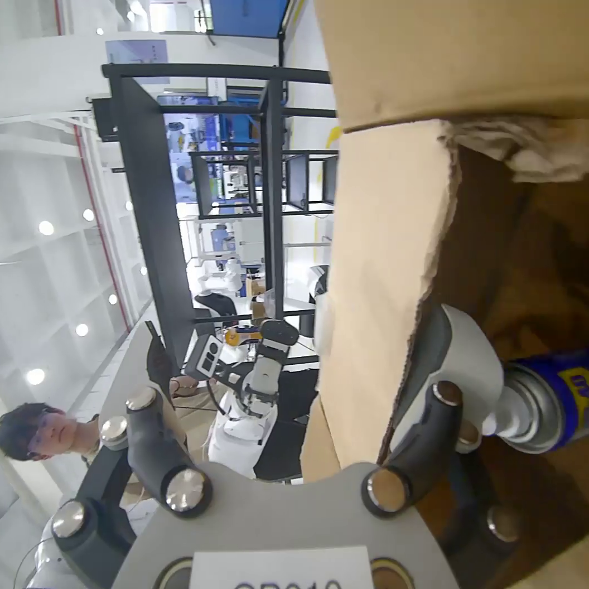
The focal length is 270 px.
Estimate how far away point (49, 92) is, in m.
2.432
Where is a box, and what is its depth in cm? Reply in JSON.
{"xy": [559, 264], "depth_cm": 16.5}
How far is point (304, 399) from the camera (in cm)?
84.5
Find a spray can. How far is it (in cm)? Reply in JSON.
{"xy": [556, 399], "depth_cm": 10.6}
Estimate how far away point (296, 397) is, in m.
0.842
